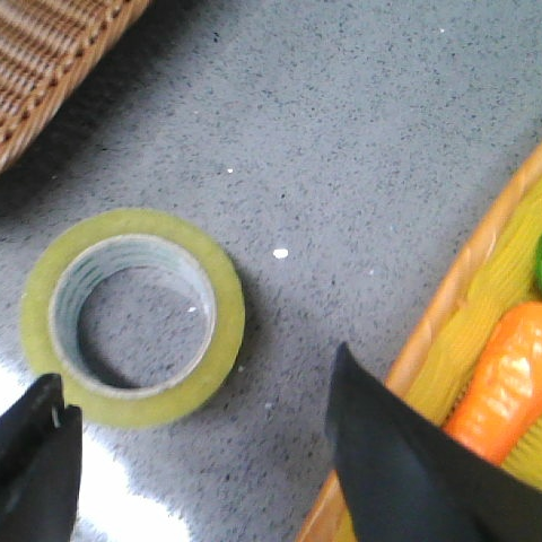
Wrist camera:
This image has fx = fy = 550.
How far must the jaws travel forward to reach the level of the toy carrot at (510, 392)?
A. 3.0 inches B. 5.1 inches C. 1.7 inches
B
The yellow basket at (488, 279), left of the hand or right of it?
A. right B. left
A
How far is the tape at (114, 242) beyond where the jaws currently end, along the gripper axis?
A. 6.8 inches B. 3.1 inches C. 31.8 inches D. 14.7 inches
A
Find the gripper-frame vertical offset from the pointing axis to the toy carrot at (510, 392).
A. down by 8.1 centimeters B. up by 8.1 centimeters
A
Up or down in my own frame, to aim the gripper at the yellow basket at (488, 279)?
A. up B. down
B
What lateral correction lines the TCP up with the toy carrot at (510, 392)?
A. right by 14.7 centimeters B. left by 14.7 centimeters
A
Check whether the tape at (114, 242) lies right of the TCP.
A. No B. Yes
A
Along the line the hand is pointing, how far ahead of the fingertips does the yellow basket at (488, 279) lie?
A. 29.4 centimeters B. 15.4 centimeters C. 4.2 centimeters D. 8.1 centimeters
B
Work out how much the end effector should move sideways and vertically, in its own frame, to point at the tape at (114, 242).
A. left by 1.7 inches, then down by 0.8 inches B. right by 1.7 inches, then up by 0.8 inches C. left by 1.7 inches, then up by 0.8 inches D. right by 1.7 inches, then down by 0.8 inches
A
